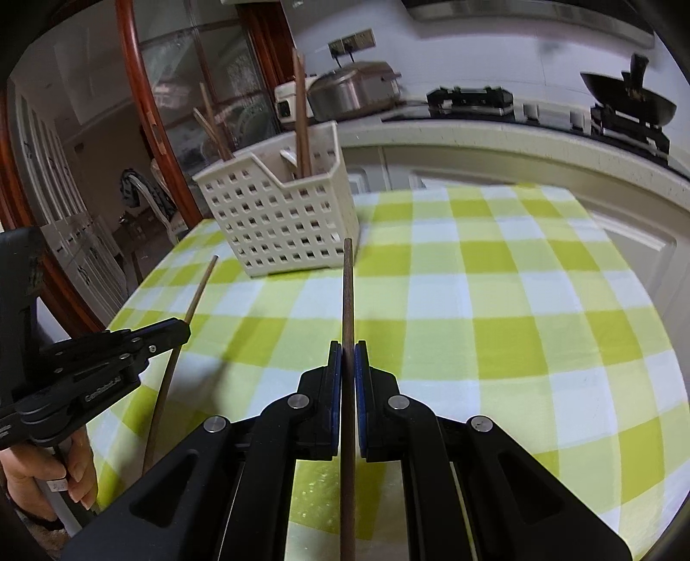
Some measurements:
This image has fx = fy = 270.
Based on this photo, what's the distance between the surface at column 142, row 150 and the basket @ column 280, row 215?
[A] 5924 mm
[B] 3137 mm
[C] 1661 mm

A

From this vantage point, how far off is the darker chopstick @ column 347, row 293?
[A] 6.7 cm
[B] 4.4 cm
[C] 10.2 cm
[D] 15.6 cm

D

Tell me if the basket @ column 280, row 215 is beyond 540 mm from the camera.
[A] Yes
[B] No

B

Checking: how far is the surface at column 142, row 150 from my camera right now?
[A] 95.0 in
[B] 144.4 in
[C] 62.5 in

B

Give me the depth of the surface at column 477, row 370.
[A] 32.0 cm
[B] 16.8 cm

B

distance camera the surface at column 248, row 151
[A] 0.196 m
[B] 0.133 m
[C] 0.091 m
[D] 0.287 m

D

